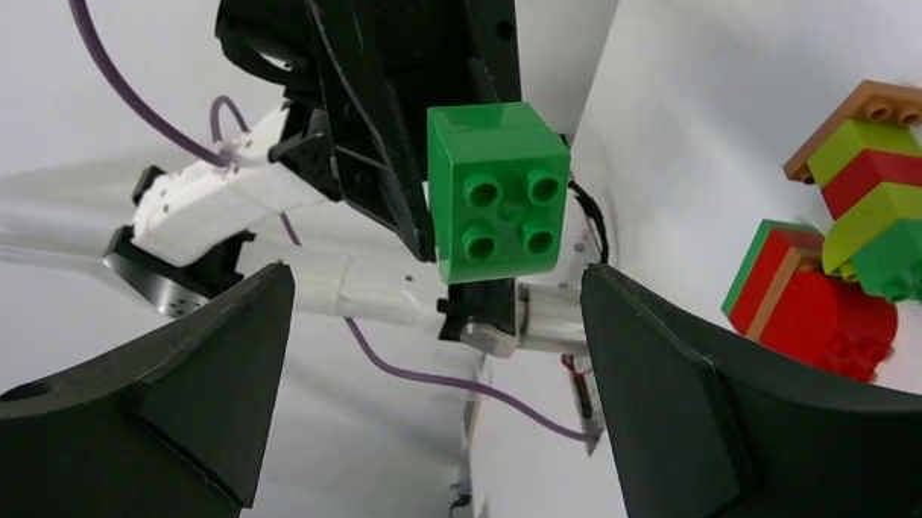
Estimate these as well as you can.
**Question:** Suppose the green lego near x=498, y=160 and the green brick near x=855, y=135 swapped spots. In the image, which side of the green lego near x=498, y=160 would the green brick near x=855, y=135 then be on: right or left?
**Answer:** left

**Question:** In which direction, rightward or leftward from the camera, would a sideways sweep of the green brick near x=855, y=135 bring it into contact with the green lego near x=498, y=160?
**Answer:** leftward

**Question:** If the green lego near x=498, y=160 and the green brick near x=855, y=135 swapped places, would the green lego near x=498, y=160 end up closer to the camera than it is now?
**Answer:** no

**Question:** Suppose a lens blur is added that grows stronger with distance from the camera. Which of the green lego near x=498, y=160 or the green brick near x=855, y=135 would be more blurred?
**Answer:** the green brick

